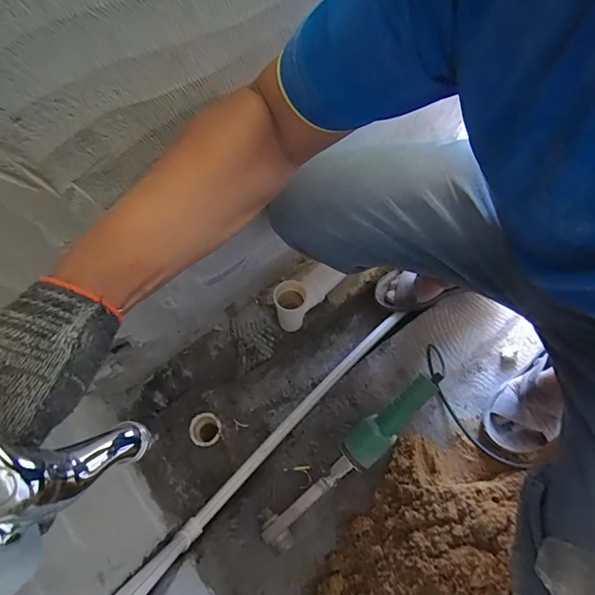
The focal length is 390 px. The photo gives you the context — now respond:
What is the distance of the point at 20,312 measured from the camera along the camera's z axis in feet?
0.650

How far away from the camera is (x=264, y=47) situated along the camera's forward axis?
343 mm

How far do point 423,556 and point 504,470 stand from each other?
7.71 inches

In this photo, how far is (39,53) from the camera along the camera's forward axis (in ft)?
0.792

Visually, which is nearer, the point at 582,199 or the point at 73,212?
the point at 582,199

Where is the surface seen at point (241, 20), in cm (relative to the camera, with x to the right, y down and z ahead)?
(-4.5, -22.1, 31.2)

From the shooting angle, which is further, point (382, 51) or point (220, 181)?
point (220, 181)

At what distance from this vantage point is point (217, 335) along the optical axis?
728mm

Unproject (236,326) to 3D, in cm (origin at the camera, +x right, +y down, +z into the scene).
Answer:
(-11.7, 5.6, 75.2)

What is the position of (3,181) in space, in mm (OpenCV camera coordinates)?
(-214, -84, 284)

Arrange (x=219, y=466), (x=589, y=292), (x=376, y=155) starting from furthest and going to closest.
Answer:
(x=219, y=466), (x=376, y=155), (x=589, y=292)

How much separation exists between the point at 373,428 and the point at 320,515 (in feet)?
0.591

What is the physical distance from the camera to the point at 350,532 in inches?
23.71

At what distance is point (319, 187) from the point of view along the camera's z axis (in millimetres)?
441

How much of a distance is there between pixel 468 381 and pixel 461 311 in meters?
0.135

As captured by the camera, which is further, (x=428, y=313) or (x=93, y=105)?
(x=428, y=313)

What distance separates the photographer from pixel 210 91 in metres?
0.345

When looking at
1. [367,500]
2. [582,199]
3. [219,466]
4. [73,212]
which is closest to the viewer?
[582,199]

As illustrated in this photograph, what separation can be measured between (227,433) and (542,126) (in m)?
0.651

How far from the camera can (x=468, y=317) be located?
2.487 feet

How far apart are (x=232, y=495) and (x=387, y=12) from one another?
0.656m

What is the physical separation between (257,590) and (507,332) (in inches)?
24.04

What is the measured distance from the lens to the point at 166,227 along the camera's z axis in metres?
0.262
